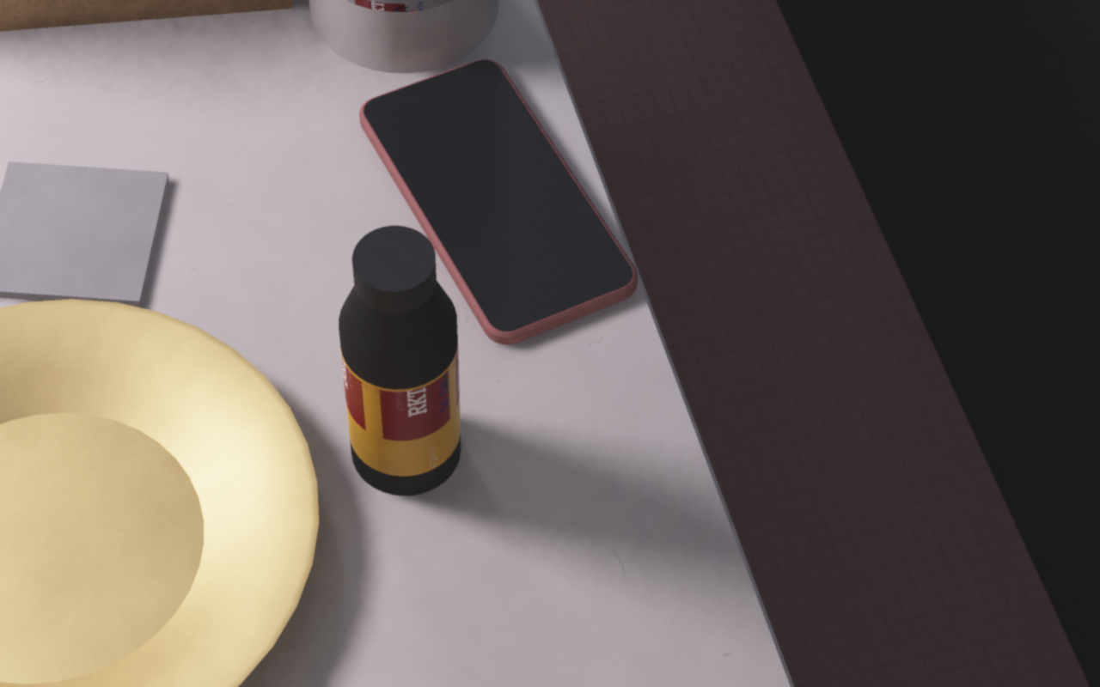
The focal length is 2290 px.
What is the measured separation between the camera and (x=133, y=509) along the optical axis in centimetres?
90.0

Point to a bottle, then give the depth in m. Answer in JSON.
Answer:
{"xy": [400, 365], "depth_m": 0.838}

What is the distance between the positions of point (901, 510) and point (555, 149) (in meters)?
0.697

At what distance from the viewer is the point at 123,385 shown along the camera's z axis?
0.928 metres

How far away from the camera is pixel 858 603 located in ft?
5.187

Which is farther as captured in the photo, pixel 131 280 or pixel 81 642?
pixel 131 280

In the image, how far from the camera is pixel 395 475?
89.8cm

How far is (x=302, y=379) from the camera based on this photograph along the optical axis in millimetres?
942

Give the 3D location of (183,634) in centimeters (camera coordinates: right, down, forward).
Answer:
(-13.8, 11.0, 86.4)

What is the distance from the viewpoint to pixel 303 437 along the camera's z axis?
90.2 centimetres

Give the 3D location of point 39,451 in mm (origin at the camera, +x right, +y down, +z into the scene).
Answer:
(-204, 43, 915)

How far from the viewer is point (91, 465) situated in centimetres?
91.1

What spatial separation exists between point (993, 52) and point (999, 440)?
0.294 metres

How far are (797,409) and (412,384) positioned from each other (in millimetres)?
859

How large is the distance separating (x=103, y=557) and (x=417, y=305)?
171mm

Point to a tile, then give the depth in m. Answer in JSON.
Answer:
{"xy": [78, 232], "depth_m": 0.979}

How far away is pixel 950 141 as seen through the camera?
62.40 inches

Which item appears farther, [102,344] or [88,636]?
[102,344]

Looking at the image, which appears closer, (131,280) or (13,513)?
(13,513)
